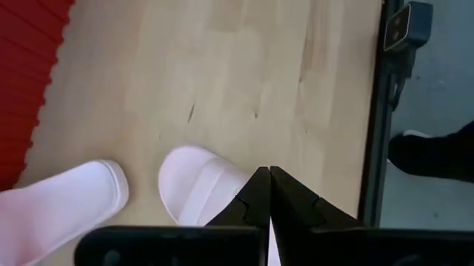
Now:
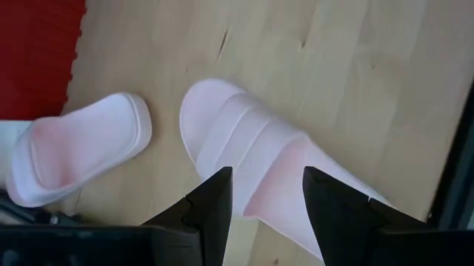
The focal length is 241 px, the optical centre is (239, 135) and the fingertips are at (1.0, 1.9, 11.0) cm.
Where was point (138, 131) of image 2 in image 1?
[118, 194]
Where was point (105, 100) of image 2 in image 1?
[79, 168]
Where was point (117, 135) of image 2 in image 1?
[93, 201]
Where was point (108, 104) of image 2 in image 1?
[82, 171]
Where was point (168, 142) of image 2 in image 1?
[145, 203]
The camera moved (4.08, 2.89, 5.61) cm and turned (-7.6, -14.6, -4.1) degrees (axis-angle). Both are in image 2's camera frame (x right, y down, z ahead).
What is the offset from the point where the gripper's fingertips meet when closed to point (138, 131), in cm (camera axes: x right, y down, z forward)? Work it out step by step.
Same point in image 1: (118, 194)
Lens distortion: small
With the camera's turn undone = (118, 194) rotated by (7.6, 14.6, 4.1) degrees = (187, 152)
Disparity in x = 187 - 138 = 49 px
Pixels from centre = 187 - 239 = -52 px
Depth = (focal length * move right - pixels from centre * move ahead) / disparity = (241 * 4.08 - (-52) * 5.61) / 49 = (983.28 - (-291.72)) / 49 = 1275 / 49 = 26.0 cm
Right of the camera = (x - centre x) * depth / focal length = (138 - 239) * 26.0 / 241 = -10.9 cm
Down from the camera = (y - centre y) * depth / focal length = (131 - 135) * 26.0 / 241 = -0.4 cm
Offset = (right, down, depth) - fingertips = (-10.9, -0.4, 26.0) - (1.0, 1.9, 11.0) = (-11.9, -2.3, 15.0) cm
Would the fingertips close on that exact spot? no
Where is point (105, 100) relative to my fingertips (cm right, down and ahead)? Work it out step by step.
Same point in image 1: (79, 168)
Lens distortion: small
With the camera's turn undone = (79, 168) rotated by (7.6, 14.6, 4.1) degrees = (156, 126)
Disparity in x = 156 - 105 = 51 px
Pixels from centre = 156 - 239 = -83 px
Depth = (focal length * move right - pixels from centre * move ahead) / disparity = (241 * 4.08 - (-83) * 5.61) / 51 = (983.28 - (-465.63)) / 51 = 1448.91 / 51 = 28.4 cm
Right of the camera = (x - centre x) * depth / focal length = (105 - 239) * 28.4 / 241 = -15.8 cm
Down from the camera = (y - centre y) * depth / focal length = (100 - 135) * 28.4 / 241 = -4.1 cm
Offset = (right, down, depth) - fingertips = (-15.8, -4.1, 28.4) - (1.0, 1.9, 11.0) = (-16.8, -6.0, 17.4) cm
Would the fingertips close on that exact spot? no
